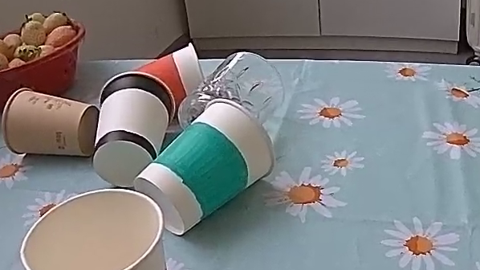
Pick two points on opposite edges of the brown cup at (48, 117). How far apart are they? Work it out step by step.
True size ≈ 5.9 cm
Endpoints: (44, 154), (52, 95)
Size in pixels = √((52 - 44)² + (154 - 95)²) = 60 px
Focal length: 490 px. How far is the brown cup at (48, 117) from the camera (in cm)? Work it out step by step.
Depth = focal length × true size / size in pixels = 490 × 5.9 / 60 = 48.2 cm
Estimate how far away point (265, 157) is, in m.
0.376
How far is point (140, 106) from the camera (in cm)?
42.9
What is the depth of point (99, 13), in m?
1.332
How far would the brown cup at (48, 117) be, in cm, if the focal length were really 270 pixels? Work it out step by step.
Depth = focal length × true size / size in pixels = 270 × 5.9 / 60 = 26.6 cm
